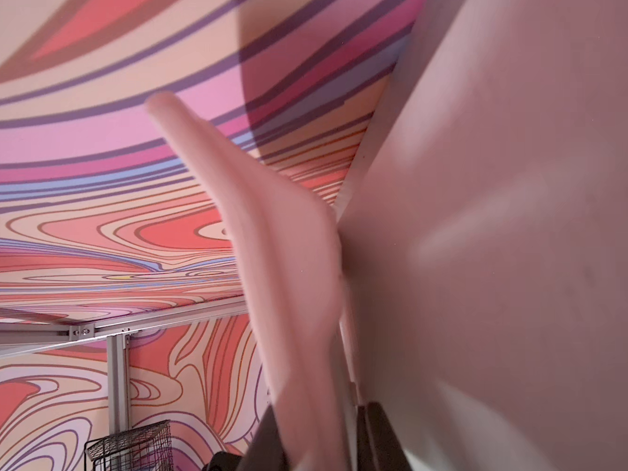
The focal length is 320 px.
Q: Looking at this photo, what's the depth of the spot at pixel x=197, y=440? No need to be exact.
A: 66 centimeters
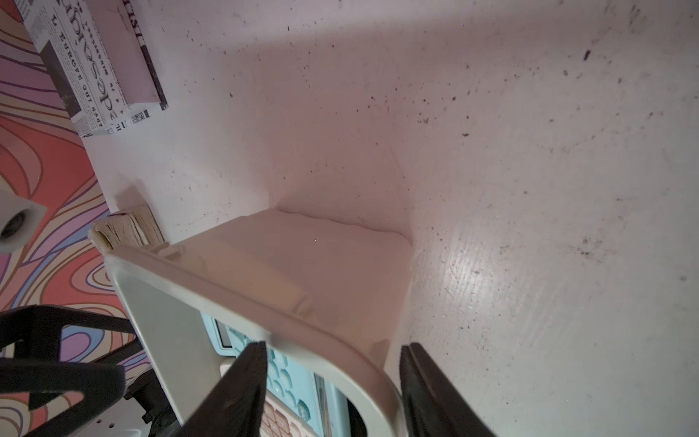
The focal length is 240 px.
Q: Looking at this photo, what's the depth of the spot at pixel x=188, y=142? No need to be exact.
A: 31 centimeters
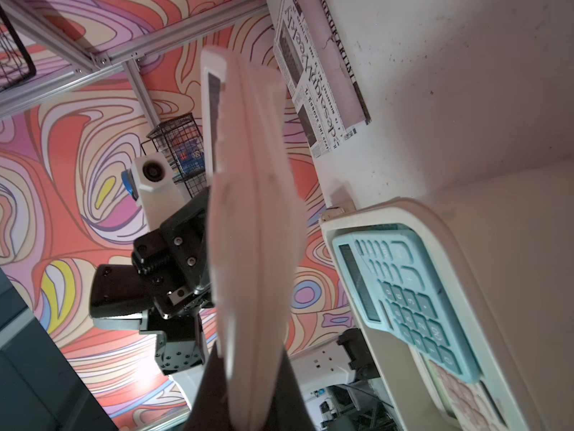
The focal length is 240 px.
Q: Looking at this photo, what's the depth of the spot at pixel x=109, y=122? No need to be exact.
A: 58 centimeters
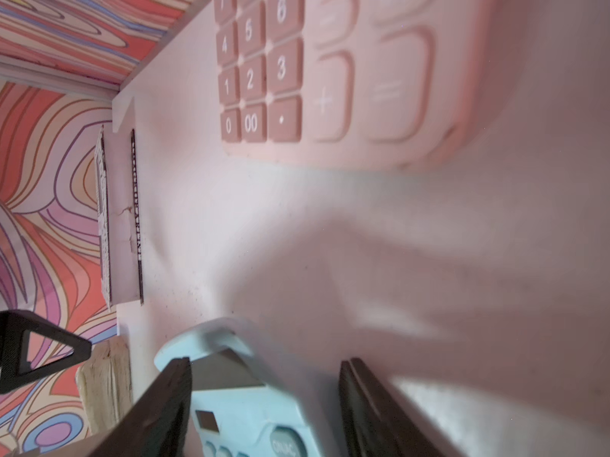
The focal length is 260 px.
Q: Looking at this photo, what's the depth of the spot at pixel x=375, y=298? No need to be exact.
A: 9 centimeters
